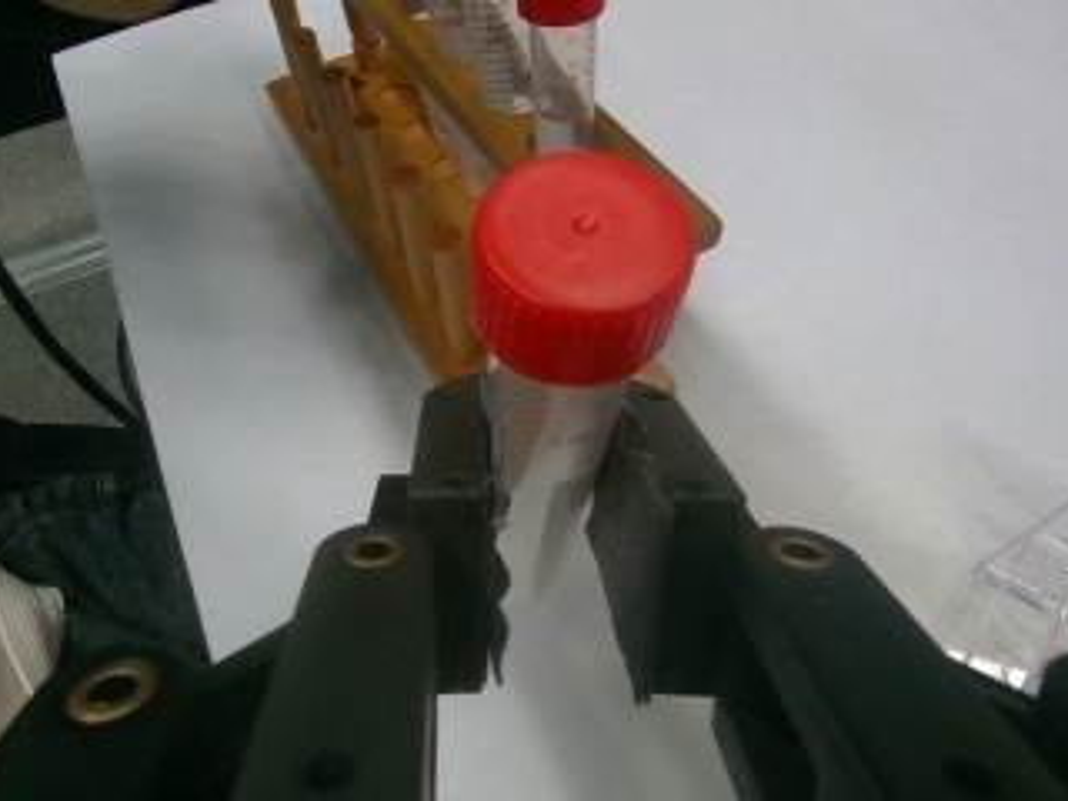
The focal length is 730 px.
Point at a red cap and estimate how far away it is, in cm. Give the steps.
Location: (585, 228)
Edge pixels: (584, 151), (584, 385)
Span in the image = 385 - 151 = 234 px
True span ≈ 1.8 cm
Distance from the camera = focal length · true span / span in the image = 730 · 1.8 / 234 = 5.6 cm
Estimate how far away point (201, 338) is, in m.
0.28
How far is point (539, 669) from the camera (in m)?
0.20
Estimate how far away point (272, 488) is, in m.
0.24
